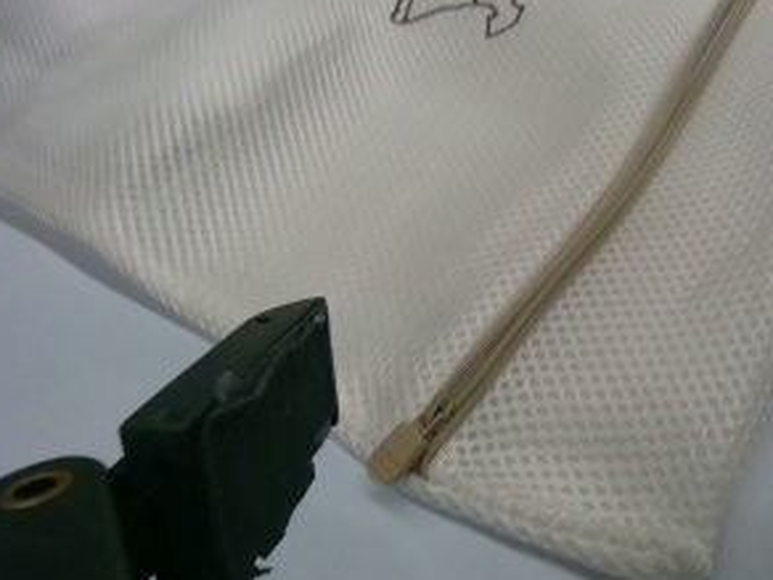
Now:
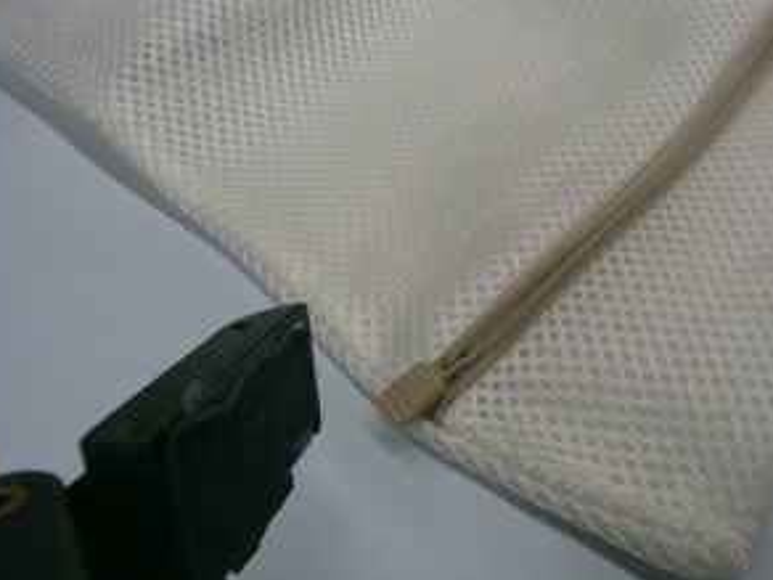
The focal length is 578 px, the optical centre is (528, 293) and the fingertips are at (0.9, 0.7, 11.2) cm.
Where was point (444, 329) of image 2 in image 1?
[420, 390]
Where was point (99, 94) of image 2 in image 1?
[90, 215]
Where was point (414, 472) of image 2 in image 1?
[407, 524]
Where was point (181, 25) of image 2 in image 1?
[158, 142]
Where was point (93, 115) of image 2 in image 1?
[87, 234]
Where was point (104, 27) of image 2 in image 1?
[89, 154]
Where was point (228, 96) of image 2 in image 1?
[207, 200]
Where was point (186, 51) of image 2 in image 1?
[164, 166]
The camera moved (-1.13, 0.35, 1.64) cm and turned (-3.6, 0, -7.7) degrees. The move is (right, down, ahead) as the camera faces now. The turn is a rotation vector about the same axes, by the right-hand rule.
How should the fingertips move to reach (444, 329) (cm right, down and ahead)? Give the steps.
In image 1: (420, 390)
Lens distortion: small
Corrected for the turn = (420, 390) rotated by (3.6, 0, 7.7) degrees = (411, 338)
Disparity in x = 411 − 444 = -33 px
Pixels from centre = 411 − 528 = -117 px
Depth = (focal length × move right − pixels from centre × move ahead) ÷ disparity = (578 × (-1.13) − (-117) × 1.64) ÷ (-33) = (-653.14 − (-191.88)) ÷ (-33) = -461.26 ÷ (-33) = 14.0 cm
Right of the camera = (x − centre x) × depth ÷ focal length = (444 − 528) × 14.0 ÷ 578 = -2.0 cm
Down from the camera = (y − centre y) × depth ÷ focal length = (329 − 293) × 14.0 ÷ 578 = 0.9 cm
From the fingertips = (right, down, depth) − fingertips = (-2.0, 0.9, 14.0) − (0.9, 0.7, 11.2) = (-2.9, 0.2, 2.8) cm
Between the fingers? no
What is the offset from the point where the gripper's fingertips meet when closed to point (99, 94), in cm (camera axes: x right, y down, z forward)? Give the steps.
In image 1: (90, 215)
Lens distortion: small
Corrected for the turn = (90, 215) rotated by (3.6, 0, 7.7) degrees = (101, 119)
Disparity in y = 119 − 94 = 25 px
Pixels from centre = 119 − 293 = -174 px
Depth = (focal length × move down − pixels from centre × move ahead) ÷ disparity = (578 × 0.35 − (-174) × 1.64) ÷ 25 = (202.3 − (-285.36)) ÷ 25 = 487.66 ÷ 25 = 19.5 cm
Right of the camera ≈ -14.7 cm
Down from the camera ≈ -6.8 cm
From the fingertips = (right, down, depth) − fingertips = (-14.7, -6.8, 19.5) − (0.9, 0.7, 11.2) = (-15.6, -7.5, 8.3) cm
Between the fingers? no
